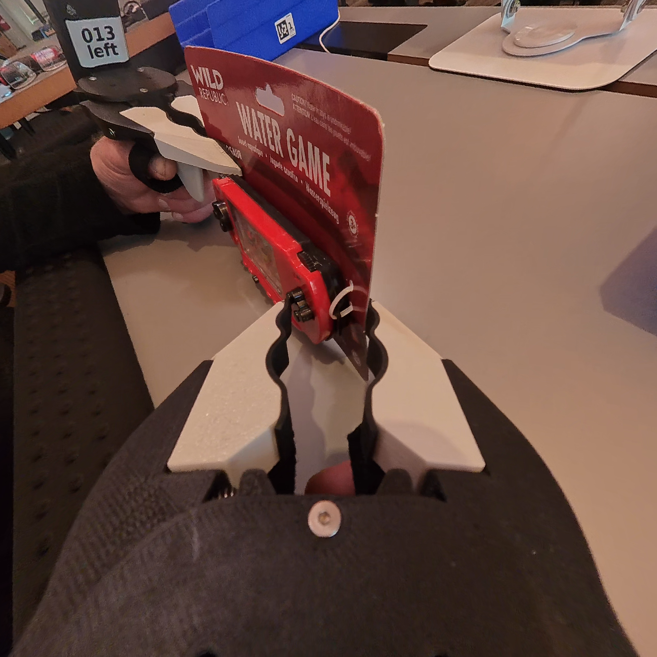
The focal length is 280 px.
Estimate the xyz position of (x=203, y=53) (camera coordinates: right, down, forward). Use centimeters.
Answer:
(-7.1, -15.6, 15.7)

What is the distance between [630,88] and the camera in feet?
0.85

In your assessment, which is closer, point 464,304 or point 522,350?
point 522,350

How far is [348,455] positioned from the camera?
0.17 m

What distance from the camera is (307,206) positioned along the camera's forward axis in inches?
5.39

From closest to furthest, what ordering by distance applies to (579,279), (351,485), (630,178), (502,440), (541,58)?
(502,440), (351,485), (579,279), (630,178), (541,58)

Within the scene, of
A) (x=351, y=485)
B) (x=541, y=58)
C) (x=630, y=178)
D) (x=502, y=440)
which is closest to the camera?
(x=502, y=440)

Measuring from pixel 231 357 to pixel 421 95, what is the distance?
42.6 centimetres

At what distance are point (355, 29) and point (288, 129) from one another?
0.64m

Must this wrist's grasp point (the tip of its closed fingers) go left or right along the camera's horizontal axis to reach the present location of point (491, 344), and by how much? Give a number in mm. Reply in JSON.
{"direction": "right", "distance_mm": 104}

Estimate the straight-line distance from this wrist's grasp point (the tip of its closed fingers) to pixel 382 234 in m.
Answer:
0.13

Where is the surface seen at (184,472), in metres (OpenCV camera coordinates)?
(-0.032, 0.032, 0.061)

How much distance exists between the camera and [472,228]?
226 mm

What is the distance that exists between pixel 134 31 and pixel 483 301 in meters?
0.93

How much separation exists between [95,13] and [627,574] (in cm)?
45.7

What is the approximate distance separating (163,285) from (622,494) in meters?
0.37

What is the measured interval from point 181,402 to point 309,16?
799 millimetres

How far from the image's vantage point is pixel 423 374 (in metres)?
0.09

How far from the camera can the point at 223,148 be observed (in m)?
0.20

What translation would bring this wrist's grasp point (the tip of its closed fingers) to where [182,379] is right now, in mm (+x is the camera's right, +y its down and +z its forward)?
(-119, 56, 72)

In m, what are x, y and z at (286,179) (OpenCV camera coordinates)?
(-0.022, -0.079, 0.146)

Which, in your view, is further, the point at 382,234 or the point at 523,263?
the point at 382,234

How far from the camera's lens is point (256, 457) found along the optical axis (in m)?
0.07

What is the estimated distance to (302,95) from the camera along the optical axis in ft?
0.34

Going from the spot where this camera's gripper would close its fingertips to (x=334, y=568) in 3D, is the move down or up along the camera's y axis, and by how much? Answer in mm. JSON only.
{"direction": "down", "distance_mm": 53}

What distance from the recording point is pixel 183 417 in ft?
0.24
